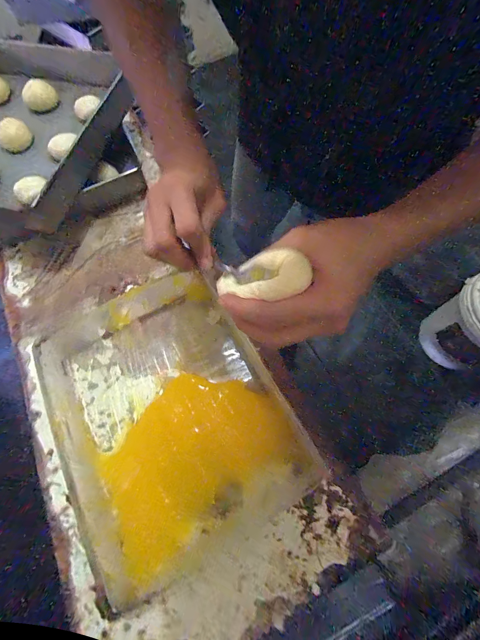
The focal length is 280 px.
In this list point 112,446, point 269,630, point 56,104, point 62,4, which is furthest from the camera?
point 62,4

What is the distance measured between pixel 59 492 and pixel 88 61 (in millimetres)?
1092

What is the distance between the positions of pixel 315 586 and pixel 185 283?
46.0 centimetres

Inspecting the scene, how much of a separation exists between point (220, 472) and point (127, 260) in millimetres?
408

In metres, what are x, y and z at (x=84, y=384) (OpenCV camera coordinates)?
(-0.250, 0.104, 0.444)

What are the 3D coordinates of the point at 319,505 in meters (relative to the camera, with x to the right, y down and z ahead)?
(0.107, 0.250, 0.371)

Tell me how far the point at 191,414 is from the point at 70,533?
21.3cm

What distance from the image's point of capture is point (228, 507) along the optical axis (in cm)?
37.8

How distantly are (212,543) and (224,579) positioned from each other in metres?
0.04

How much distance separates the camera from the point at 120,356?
460 mm

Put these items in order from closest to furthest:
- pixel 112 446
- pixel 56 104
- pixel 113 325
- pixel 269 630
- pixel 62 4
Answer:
pixel 269 630 < pixel 112 446 < pixel 113 325 < pixel 56 104 < pixel 62 4

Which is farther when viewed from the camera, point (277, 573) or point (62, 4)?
point (62, 4)

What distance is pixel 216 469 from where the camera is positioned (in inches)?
15.58

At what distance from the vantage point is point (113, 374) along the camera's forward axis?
450 mm

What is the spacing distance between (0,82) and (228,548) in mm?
1011

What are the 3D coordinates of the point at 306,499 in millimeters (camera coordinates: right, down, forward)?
(90, 242, 372)

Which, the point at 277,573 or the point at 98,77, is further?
the point at 98,77

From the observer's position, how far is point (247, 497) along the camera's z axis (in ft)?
1.25

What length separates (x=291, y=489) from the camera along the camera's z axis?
1.238 feet

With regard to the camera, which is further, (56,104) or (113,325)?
(56,104)

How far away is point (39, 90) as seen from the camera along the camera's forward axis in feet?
1.97

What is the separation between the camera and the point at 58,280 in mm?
530

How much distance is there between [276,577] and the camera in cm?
34.3
